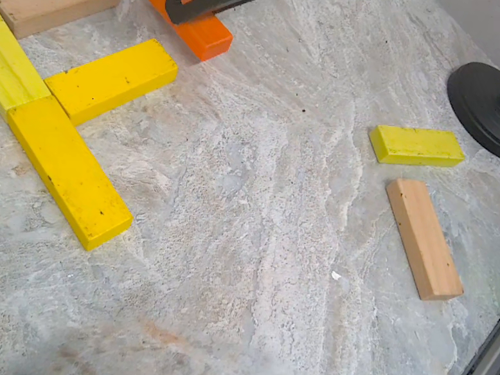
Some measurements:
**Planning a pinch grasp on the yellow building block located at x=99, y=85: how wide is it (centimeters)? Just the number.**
3.2

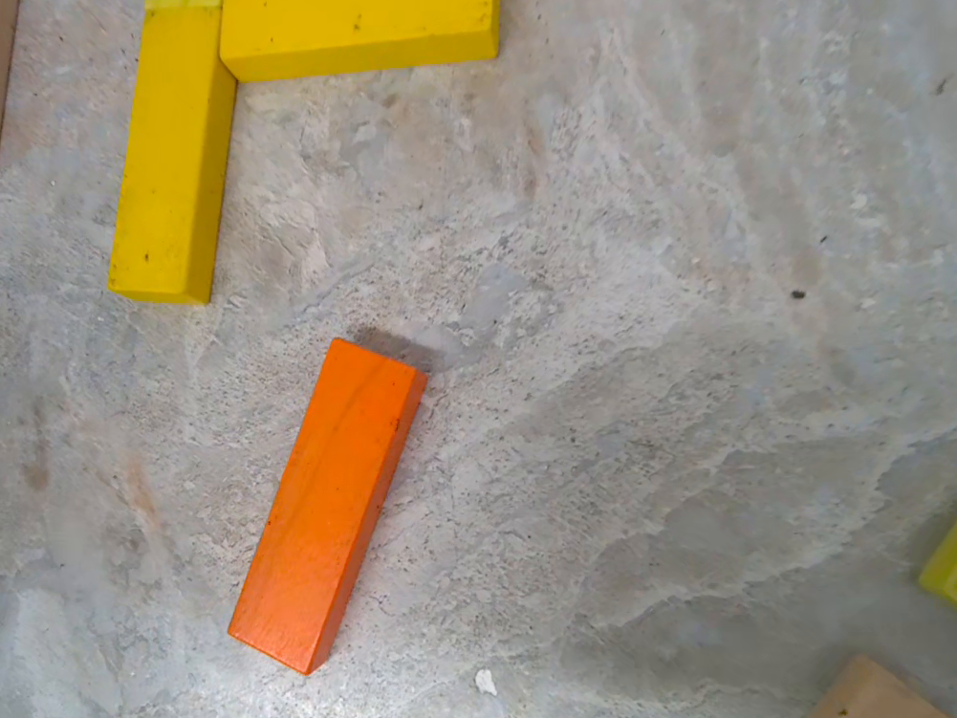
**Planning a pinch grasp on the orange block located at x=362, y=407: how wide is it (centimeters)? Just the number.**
3.1

